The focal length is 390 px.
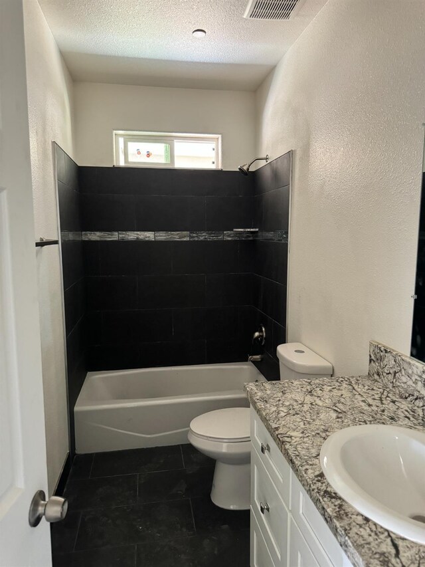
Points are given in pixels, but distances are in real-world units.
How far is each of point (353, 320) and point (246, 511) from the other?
1.22 meters

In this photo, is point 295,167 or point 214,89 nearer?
point 295,167

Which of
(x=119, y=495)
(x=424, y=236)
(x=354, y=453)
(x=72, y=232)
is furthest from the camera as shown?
(x=72, y=232)

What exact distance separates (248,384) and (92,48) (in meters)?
2.34

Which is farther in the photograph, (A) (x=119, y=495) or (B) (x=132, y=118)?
(B) (x=132, y=118)

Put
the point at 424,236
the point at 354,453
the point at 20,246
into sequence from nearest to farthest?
the point at 20,246 → the point at 354,453 → the point at 424,236

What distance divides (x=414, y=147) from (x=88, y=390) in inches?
108

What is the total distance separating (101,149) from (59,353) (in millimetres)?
1695

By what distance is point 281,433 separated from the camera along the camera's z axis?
122 centimetres

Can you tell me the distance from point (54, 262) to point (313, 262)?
151 centimetres

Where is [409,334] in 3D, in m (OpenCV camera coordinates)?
(0.73, 0.19, 1.45)

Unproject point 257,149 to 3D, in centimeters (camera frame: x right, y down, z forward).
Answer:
(38, -113, 330)

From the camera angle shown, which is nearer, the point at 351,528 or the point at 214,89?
the point at 351,528

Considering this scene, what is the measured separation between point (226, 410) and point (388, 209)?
1522 mm

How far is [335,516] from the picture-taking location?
86 cm

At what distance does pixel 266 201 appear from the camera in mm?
3031

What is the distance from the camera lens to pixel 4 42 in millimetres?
683

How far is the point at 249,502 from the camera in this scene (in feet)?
7.08

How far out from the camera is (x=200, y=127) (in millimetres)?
3258

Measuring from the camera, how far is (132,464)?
102 inches

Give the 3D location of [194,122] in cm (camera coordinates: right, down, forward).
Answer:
(-15, -134, 324)

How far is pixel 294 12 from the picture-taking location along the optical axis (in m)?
2.04

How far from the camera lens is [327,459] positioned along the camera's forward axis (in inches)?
40.8
